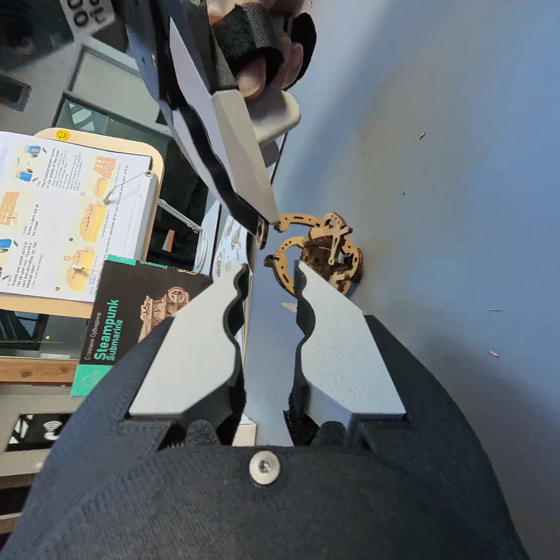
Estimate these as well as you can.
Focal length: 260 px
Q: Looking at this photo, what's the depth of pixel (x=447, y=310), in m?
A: about 0.114 m
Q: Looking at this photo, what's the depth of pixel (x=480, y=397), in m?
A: about 0.097 m
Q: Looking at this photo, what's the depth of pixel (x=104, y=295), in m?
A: about 0.361 m
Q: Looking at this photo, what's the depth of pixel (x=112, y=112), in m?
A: about 3.999 m
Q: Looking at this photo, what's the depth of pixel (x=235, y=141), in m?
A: about 0.127 m
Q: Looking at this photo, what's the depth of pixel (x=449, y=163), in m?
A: about 0.127 m
